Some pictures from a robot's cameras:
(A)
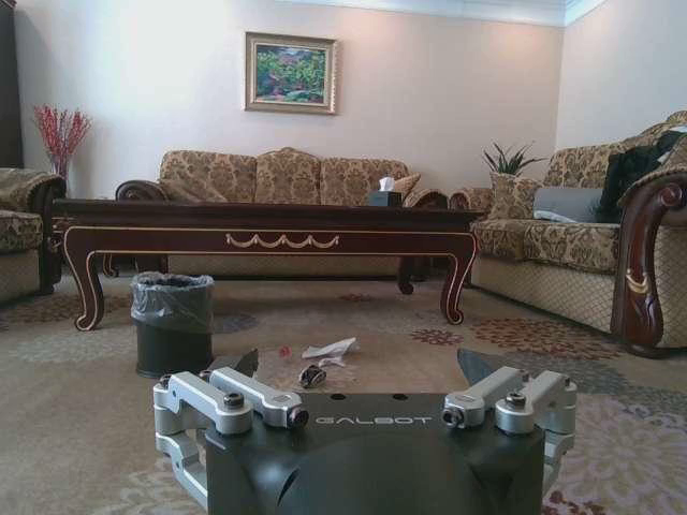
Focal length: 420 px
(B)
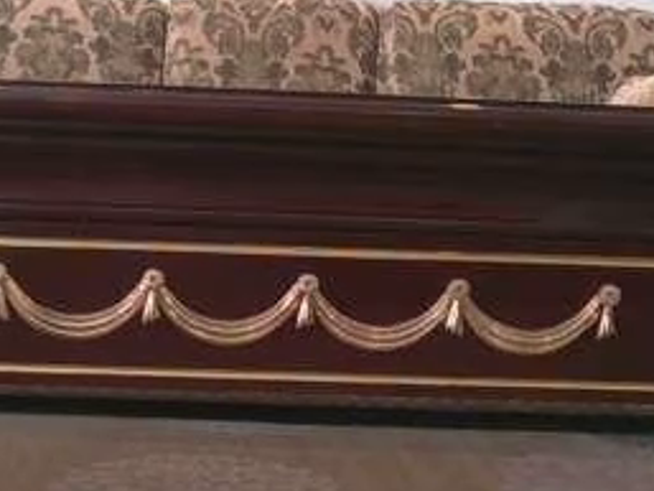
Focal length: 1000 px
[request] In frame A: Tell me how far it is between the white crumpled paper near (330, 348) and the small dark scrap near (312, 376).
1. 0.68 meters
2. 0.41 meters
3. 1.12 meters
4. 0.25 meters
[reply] 4
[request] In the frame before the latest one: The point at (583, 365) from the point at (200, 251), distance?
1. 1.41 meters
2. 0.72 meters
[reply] 1
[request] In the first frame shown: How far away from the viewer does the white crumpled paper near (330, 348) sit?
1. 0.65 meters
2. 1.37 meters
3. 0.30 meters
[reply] 2
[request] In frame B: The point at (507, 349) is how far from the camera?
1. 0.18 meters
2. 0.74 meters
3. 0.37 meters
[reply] 2
